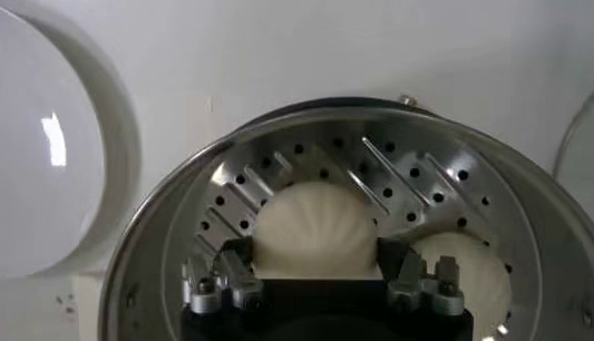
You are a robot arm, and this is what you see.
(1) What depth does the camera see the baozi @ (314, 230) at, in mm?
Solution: It's 210 millimeters away.
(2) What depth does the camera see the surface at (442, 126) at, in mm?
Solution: It's 173 millimeters away.
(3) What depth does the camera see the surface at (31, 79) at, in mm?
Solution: It's 403 millimeters away.
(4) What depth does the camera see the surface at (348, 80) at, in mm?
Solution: It's 383 millimeters away.
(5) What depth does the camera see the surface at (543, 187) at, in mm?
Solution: It's 178 millimeters away.
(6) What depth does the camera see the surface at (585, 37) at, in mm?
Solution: It's 356 millimeters away.
